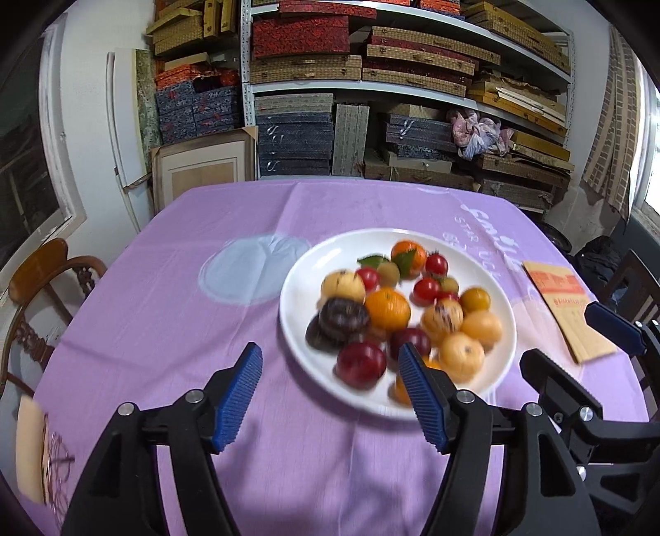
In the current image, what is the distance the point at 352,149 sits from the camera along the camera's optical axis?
3.888ft

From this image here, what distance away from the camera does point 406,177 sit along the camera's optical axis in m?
1.202

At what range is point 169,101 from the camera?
0.955 m

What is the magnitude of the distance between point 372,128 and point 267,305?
1.304m

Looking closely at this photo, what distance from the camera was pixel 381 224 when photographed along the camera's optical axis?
17.15 inches

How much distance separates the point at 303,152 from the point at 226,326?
1169mm

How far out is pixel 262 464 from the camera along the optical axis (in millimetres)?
158

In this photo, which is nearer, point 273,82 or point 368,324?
point 368,324

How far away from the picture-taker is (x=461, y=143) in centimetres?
101.2

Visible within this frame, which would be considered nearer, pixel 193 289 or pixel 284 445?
pixel 284 445

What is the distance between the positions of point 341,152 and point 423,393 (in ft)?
4.340

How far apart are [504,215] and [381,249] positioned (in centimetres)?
42.2

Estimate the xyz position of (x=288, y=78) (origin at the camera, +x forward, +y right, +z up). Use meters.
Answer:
(0.899, -0.203, 0.952)

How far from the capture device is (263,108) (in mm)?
1029

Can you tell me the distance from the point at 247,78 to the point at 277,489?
1.420 m

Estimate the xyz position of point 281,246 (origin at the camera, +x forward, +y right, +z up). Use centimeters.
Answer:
(37.6, -7.5, 5.2)

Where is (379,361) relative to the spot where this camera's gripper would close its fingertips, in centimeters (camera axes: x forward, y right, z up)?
(5.9, 3.8, -2.8)

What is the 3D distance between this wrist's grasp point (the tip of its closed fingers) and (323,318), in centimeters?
7.9

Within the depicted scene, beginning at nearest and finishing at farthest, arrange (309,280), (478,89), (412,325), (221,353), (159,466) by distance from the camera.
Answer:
(159,466) → (221,353) → (412,325) → (309,280) → (478,89)

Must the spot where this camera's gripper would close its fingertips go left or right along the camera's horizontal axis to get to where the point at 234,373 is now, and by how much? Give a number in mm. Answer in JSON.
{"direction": "left", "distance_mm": 38}

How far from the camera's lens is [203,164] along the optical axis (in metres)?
1.089

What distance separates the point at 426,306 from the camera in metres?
0.273

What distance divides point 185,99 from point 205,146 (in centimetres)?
37.9

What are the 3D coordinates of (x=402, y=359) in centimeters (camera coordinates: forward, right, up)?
(11.2, 3.4, -3.7)

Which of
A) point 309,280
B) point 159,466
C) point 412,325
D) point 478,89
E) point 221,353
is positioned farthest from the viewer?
point 478,89

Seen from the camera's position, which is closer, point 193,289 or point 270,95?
point 193,289

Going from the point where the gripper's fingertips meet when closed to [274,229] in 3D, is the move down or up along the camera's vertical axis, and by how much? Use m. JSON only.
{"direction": "up", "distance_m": 0.122}
